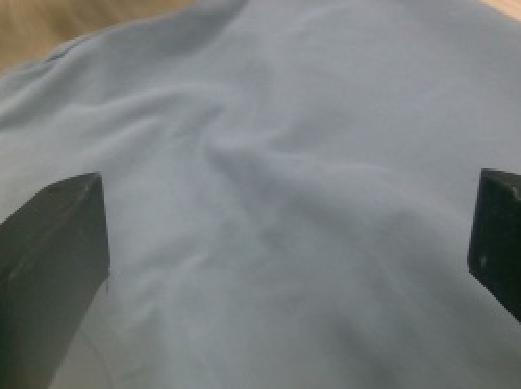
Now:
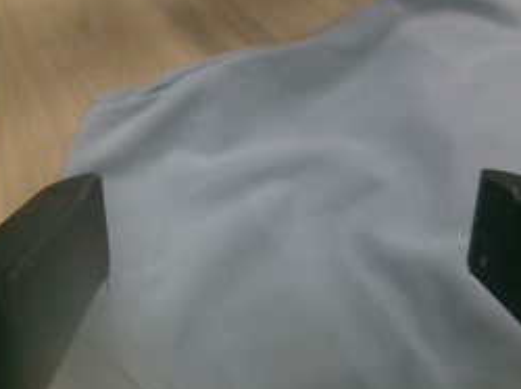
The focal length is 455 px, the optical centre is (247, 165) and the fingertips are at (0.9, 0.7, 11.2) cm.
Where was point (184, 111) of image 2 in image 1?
[75, 73]
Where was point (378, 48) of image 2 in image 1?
[235, 15]
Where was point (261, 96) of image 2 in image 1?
[139, 57]
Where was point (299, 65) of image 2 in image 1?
[168, 31]
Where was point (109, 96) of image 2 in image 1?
[14, 68]
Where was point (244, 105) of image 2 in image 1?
[125, 64]
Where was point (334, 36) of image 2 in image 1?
[198, 6]
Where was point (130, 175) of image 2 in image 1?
[30, 126]
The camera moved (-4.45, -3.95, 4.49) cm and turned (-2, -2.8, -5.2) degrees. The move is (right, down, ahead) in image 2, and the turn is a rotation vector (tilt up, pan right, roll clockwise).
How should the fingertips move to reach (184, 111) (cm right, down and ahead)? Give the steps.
Same point in image 1: (75, 73)
Lens distortion: small
With the camera's turn undone = (75, 73) rotated by (2, 2.8, 5.2) degrees = (108, 44)
Parallax in x = 108 - 184 = -76 px
Pixels from centre = 108 - 247 = -139 px
Depth = (focal length × move right - pixels from centre × move ahead) / parallax = (455 × (-4.45) - (-139) × 4.49) / (-76) = (-2024.75 - (-624.11)) / (-76) = -1400.64 / (-76) = 18.4 cm
Right of the camera = (x - centre x) × depth / focal length = (184 - 247) × 18.4 / 455 = -2.5 cm
Down from the camera = (y - centre y) × depth / focal length = (111 - 165) × 18.4 / 455 = -2.2 cm
Offset = (right, down, depth) - fingertips = (-2.5, -2.2, 18.4) - (0.9, 0.7, 11.2) = (-3.4, -2.9, 7.2) cm
Between the fingers? no
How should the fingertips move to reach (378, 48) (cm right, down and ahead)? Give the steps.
Same point in image 1: (235, 15)
Lens distortion: small
With the camera's turn undone = (235, 15) rotated by (2, 2.8, 5.2) degrees = (272, -2)
Parallax in x = 272 - 378 = -106 px
Pixels from centre = 272 - 247 = 25 px
Depth = (focal length × move right - pixels from centre × move ahead) / parallax = (455 × (-4.45) - 25 × 4.49) / (-106) = (-2024.75 - 112.25) / (-106) = -2137 / (-106) = 20.2 cm
Right of the camera = (x - centre x) × depth / focal length = (378 - 247) × 20.2 / 455 = 5.8 cm
Down from the camera = (y - centre y) × depth / focal length = (48 - 165) × 20.2 / 455 = -5.2 cm
Offset = (right, down, depth) - fingertips = (5.8, -5.2, 20.2) - (0.9, 0.7, 11.2) = (4.9, -5.9, 9.0) cm
Between the fingers? no
